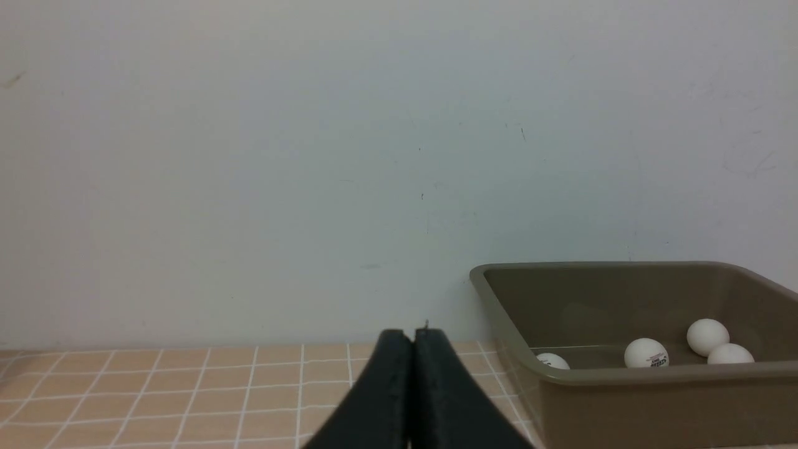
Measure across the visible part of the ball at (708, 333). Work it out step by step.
Real size ≈ 3.8 cm
Endpoints: (690, 346), (722, 325)
Size in pixels = √((722 - 690)² + (346 - 325)²) = 38 px
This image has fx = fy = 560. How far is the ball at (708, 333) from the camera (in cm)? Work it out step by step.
Distance = focal length × real size / size in pixels = 560 × 3.8 / 38 = 56.0 cm
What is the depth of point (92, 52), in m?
0.513
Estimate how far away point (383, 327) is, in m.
0.625
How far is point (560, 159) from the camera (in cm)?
58.3
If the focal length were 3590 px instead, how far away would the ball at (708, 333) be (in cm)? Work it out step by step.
Distance = focal length × real size / size in pixels = 3590 × 3.8 / 38 = 359.0 cm
